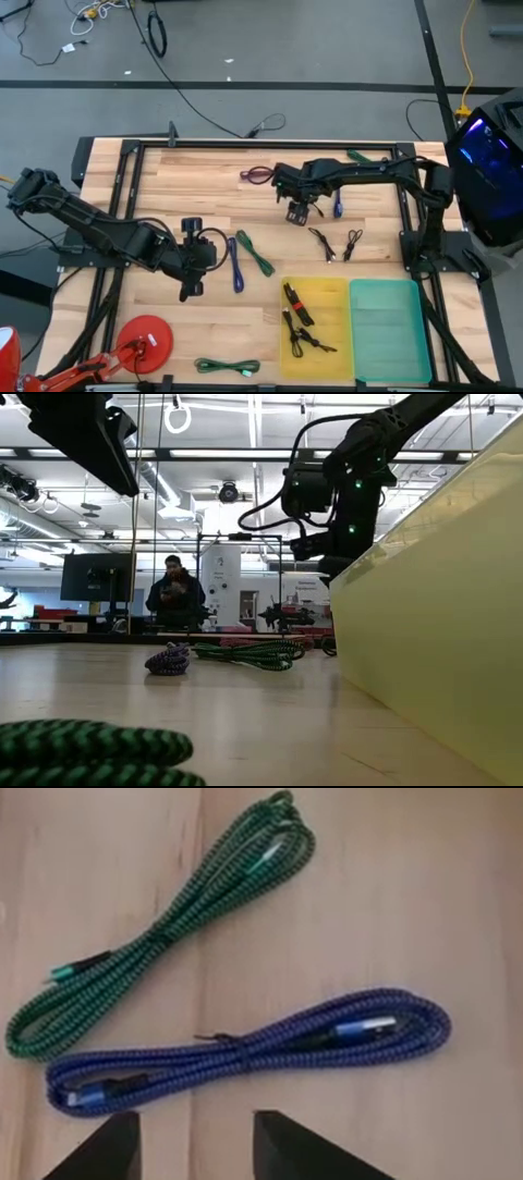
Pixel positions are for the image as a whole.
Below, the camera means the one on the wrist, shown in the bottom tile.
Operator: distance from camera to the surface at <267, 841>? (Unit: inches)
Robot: roughly 10.8 inches
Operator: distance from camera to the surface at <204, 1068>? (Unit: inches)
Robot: roughly 10.1 inches
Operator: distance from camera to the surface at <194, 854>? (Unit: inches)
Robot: roughly 11.8 inches
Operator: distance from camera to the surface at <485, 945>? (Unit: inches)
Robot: roughly 10.7 inches
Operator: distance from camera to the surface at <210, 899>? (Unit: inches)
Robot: roughly 10.8 inches
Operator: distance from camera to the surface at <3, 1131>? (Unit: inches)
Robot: roughly 10.5 inches
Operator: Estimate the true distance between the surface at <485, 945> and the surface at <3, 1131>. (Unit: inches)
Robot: roughly 8.9 inches
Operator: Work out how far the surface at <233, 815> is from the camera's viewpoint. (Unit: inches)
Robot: roughly 11.9 inches
